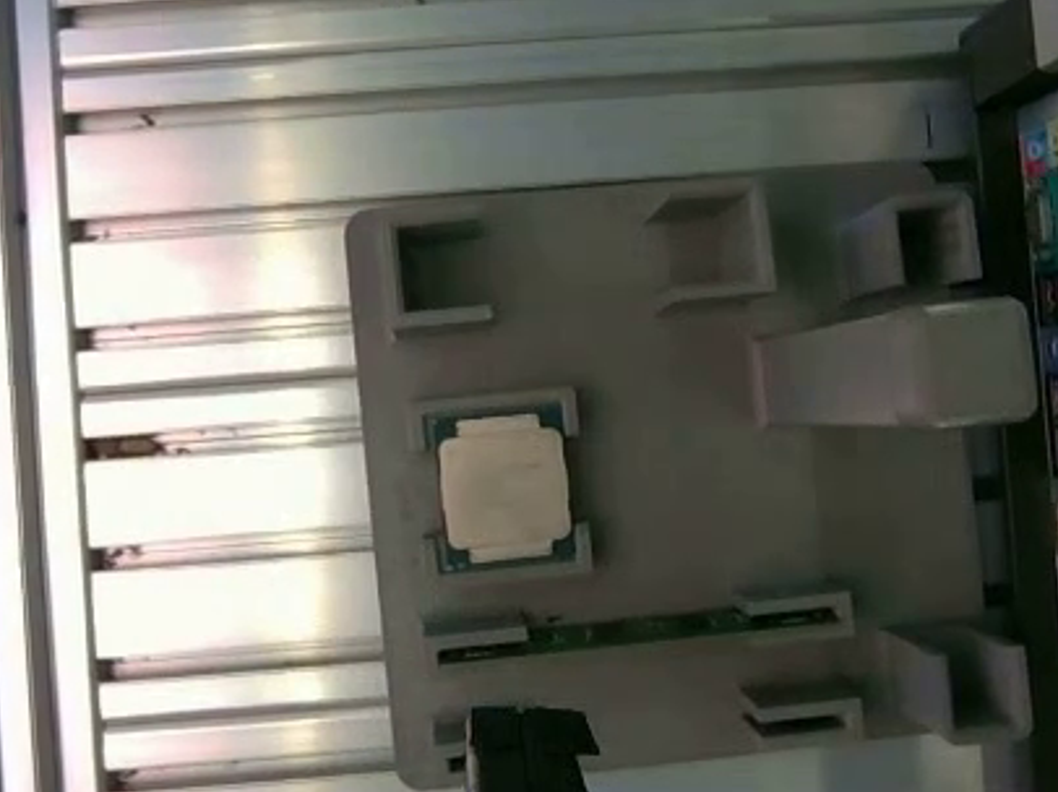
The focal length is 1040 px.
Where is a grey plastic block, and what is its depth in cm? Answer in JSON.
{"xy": [949, 363], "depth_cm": 23.3}
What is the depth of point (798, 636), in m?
0.346
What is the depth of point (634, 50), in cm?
38.1
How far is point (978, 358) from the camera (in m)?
0.233
